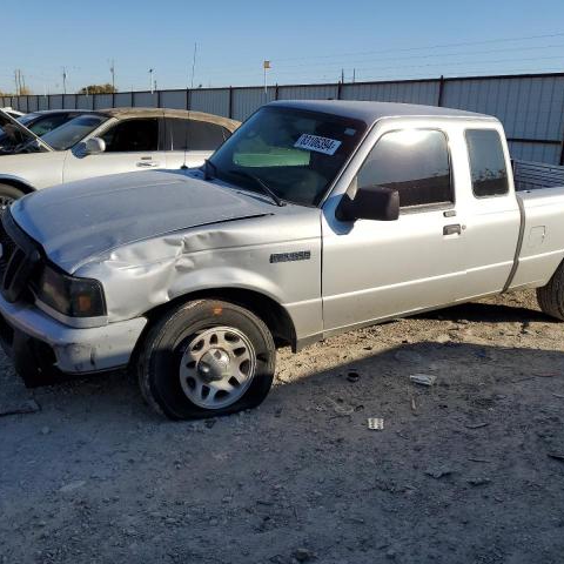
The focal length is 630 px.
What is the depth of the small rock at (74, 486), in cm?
305.3
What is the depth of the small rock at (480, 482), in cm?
329.7
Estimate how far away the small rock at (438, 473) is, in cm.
336.3
